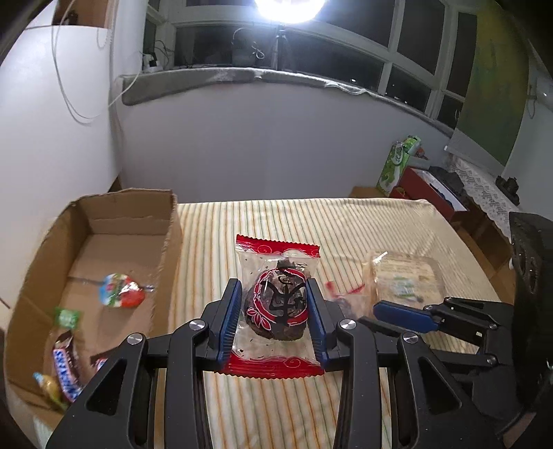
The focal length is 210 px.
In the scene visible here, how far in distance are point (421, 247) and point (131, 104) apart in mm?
797

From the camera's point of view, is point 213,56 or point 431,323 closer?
point 431,323

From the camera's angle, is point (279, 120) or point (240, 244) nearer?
point (240, 244)

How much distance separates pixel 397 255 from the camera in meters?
0.218

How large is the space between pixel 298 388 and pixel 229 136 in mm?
666

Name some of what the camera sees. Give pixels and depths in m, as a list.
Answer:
- round foil sweet (119, 290): 0.158 m
- striped cloth (263, 221): 0.284 m
- green bag (397, 165): 0.772 m
- open cardboard box (131, 221): 0.221 m

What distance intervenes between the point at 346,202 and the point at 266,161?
0.451m

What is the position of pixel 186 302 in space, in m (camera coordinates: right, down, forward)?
(-0.083, 0.070, 0.187)

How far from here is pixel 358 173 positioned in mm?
856

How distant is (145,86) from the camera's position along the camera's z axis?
1.411 feet

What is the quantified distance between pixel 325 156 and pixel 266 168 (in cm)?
23.4

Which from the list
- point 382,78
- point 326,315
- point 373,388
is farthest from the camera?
point 382,78

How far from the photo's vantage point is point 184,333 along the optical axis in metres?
0.070

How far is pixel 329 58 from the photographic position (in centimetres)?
103.5

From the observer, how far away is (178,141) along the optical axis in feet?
1.929

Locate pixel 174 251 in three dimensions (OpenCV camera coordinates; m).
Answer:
(-0.095, 0.021, 0.194)

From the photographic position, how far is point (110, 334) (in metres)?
0.138

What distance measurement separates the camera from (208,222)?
10.58 inches
